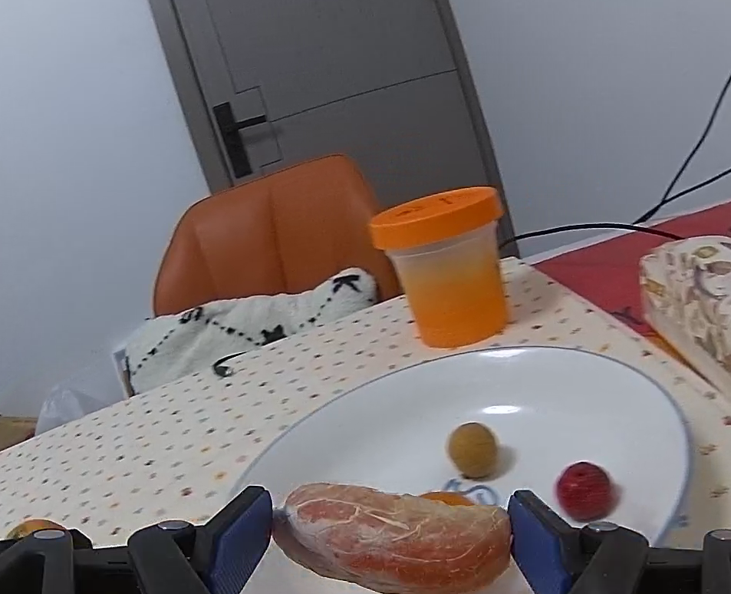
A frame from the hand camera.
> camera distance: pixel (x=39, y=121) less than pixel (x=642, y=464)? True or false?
false
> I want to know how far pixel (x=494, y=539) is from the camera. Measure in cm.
Depth: 11.7 cm.
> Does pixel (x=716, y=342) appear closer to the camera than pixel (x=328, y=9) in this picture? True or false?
true
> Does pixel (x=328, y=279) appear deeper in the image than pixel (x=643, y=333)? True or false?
true
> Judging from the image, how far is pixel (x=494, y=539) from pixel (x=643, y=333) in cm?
Close to 29.0 cm.
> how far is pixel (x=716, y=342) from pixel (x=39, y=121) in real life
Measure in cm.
Around 183.5 cm.
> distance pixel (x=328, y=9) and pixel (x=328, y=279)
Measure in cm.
Roughly 104.8 cm.
